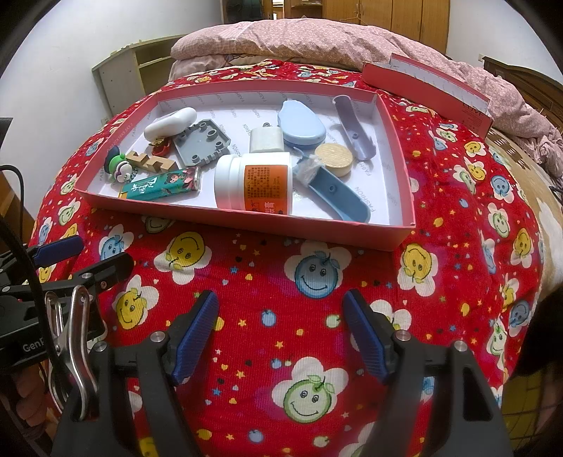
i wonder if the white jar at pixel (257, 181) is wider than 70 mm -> No
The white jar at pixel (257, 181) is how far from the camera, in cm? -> Roughly 11.2 cm from the viewpoint.
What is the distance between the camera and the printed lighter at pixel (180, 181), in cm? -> Somewhere near 15.0 cm.
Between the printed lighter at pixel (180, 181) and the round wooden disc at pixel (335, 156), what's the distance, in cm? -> 12.0 cm or so.
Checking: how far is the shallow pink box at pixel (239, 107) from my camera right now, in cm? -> Somewhere near 22.0 cm.
